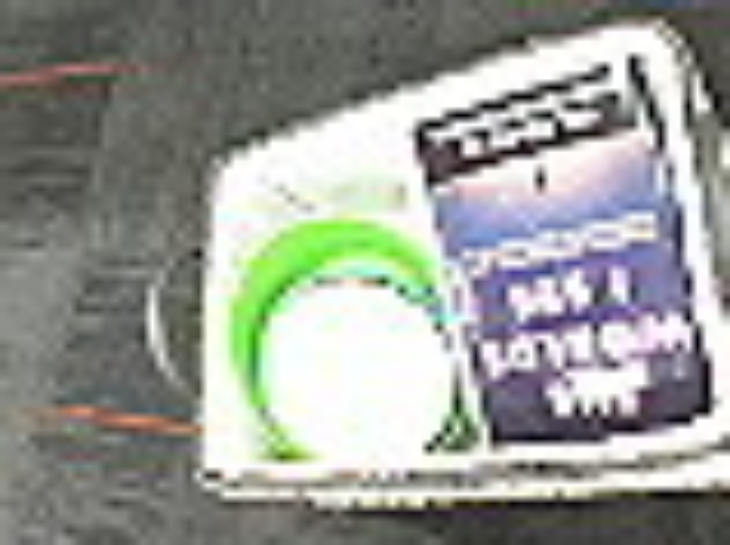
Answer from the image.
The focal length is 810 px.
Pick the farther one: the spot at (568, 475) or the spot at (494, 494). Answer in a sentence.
It's the spot at (494, 494).
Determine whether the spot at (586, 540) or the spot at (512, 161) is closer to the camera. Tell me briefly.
Looks like the spot at (512, 161).
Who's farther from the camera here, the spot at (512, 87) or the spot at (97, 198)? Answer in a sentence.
The spot at (97, 198) is the more distant one.
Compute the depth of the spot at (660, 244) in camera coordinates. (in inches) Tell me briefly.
Somewhere near 19.7 in.
